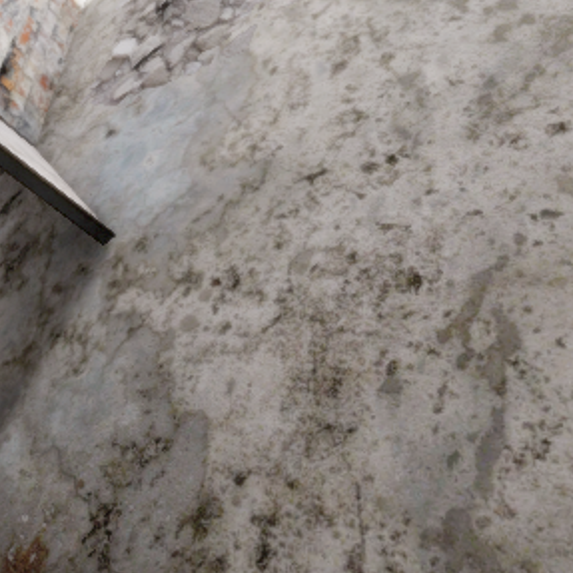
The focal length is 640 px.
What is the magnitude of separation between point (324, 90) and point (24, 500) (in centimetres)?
177

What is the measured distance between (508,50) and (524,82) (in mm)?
172

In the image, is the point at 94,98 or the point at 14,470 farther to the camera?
the point at 94,98

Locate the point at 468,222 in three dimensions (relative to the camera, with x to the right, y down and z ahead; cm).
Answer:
(51, -18, 176)

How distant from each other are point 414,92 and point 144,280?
1.18 metres

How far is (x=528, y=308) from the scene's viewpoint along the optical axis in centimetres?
154

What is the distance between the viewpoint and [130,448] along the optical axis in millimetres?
2004

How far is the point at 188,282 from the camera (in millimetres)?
2258

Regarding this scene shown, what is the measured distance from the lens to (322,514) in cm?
156

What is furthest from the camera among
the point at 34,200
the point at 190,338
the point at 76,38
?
the point at 76,38

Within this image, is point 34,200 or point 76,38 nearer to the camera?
point 34,200

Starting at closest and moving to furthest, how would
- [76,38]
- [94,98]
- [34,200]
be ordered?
[34,200], [94,98], [76,38]

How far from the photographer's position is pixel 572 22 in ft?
6.34

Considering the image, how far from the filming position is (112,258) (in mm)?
2574

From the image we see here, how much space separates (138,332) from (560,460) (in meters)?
1.45

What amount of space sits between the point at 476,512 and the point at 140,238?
65.8 inches

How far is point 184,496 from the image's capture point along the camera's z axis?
1.80 m

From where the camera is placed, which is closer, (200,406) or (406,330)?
(406,330)

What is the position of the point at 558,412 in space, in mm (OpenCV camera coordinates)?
(601, 276, 1385)

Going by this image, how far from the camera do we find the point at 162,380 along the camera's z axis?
2.08 meters

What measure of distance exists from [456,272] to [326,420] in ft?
1.72

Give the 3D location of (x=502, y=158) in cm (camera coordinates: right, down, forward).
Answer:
(63, -37, 181)

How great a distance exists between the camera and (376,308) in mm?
1782
